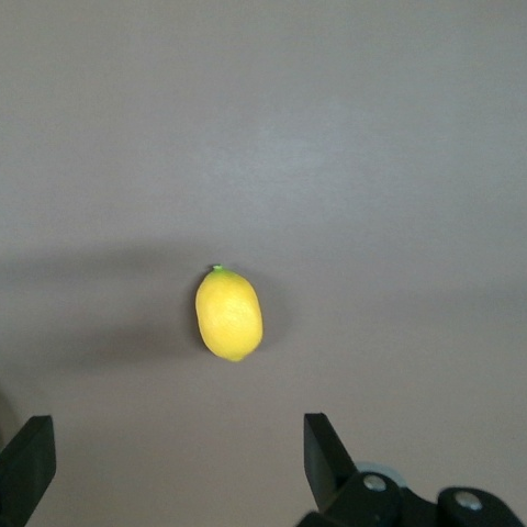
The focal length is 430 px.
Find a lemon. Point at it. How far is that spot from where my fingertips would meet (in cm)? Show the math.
Where the fingertips would meet: pixel (179, 419), depth ≈ 16.4 cm
Lemon: pixel (228, 310), depth ≈ 36.7 cm
Ahead = object depth - fingertip depth = 36.7 - 16.4 = 20.3 cm
Right of the fingertips ≈ 2.9 cm
Down from the fingertips ≈ -2.1 cm
Total distance = √(ahead² + right² + down²) = √(20.3² + 2.9² + (-2.1)²) = 20.6 cm
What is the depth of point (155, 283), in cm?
43.4
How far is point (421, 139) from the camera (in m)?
0.414
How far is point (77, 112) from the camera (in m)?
0.413
